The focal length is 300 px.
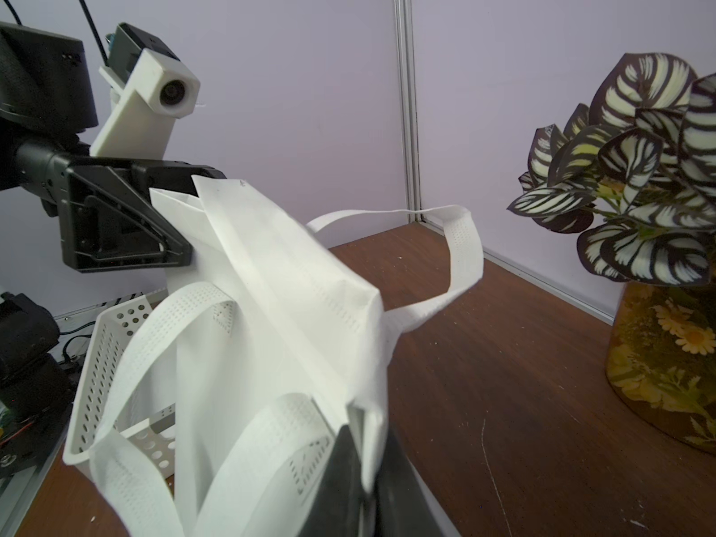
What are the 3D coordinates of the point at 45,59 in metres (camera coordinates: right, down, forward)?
(-0.212, -0.131, 0.202)

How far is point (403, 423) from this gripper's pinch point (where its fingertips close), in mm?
278

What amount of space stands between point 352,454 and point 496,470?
0.282m

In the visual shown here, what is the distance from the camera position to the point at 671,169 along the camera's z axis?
0.168 meters

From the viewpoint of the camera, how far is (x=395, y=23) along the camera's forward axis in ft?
2.201

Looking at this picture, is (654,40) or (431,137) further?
(431,137)

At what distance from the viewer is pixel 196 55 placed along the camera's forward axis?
0.559 m

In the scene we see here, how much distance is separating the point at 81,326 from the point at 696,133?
34.26 inches

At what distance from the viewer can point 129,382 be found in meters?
0.174

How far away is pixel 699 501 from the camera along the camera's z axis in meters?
0.236

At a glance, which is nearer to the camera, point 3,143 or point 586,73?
point 3,143

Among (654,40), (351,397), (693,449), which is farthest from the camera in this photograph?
(654,40)

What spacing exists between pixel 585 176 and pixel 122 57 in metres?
0.328

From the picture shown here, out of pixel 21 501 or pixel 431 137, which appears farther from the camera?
pixel 431 137

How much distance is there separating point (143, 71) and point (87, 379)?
0.316 m

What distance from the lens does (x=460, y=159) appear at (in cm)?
64.8

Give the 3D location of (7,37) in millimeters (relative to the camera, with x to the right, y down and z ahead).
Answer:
(-220, -135, 187)

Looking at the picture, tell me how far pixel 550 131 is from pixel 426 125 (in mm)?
516

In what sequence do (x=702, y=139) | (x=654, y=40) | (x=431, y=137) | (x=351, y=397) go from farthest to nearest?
(x=431, y=137) > (x=654, y=40) > (x=702, y=139) > (x=351, y=397)

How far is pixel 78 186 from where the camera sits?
19.0 cm

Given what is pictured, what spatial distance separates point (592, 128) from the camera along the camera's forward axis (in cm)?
22.0

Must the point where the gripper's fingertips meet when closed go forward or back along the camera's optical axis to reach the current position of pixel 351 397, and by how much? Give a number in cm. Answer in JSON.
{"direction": "back", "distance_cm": 1.8}

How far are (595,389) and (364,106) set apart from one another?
0.660 metres

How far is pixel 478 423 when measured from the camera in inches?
12.90

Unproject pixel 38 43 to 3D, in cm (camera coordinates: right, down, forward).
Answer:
(-21.1, -13.8, 19.7)

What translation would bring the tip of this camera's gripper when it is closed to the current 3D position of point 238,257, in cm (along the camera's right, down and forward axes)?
(-5.5, -5.6, 4.5)

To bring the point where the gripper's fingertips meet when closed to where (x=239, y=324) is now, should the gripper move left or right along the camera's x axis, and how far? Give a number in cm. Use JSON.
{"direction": "left", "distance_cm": 5.9}
